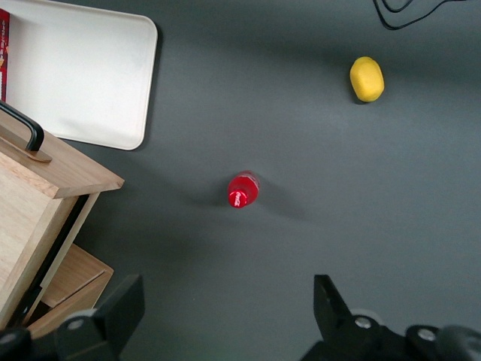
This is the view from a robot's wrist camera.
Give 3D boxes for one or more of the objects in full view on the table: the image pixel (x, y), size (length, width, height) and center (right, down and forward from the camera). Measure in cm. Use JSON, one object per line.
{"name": "red bottle", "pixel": [243, 190], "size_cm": [4.6, 3.9, 18.9], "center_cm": [0.9, 0.9, 51.1]}

